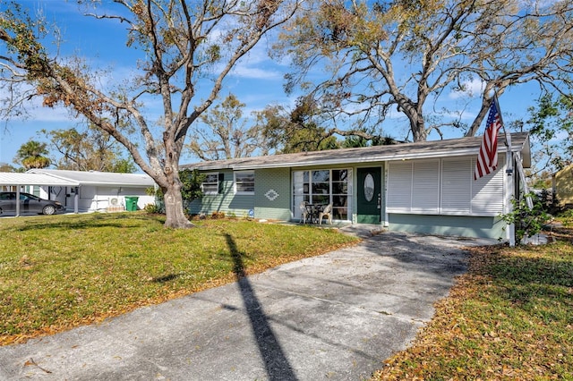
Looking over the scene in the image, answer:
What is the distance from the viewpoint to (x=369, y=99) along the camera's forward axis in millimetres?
22562

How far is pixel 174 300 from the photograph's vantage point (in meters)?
4.87

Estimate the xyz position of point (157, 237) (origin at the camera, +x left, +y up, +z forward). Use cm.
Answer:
(339, -123, 909)

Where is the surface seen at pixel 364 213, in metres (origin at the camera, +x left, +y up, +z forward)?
(-2.76, -0.80, 12.23)

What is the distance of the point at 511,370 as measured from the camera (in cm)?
282

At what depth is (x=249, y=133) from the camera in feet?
117

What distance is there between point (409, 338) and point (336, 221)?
30.7 feet

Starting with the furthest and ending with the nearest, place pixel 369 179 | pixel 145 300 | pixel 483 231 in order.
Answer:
pixel 369 179 > pixel 483 231 > pixel 145 300

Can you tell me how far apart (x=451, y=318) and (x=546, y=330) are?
0.88 metres

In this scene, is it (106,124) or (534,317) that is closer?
(534,317)

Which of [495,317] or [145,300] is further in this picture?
[145,300]

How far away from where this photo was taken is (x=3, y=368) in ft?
9.98

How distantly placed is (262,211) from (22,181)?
48.3 feet

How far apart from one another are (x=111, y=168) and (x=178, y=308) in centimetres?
4089

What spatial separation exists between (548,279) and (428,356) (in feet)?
11.9

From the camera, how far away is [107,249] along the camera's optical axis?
7527 mm

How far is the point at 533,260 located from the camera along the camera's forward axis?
6.75 meters

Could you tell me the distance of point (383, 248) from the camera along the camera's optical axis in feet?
28.2

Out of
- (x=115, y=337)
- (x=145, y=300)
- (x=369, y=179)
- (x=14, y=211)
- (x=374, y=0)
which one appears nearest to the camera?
(x=115, y=337)

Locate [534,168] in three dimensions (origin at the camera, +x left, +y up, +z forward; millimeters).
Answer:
(-24050, 2131, 33719)

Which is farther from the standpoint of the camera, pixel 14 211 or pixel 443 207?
pixel 14 211

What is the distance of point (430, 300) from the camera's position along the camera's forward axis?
4.66 meters

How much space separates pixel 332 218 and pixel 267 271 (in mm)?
6824
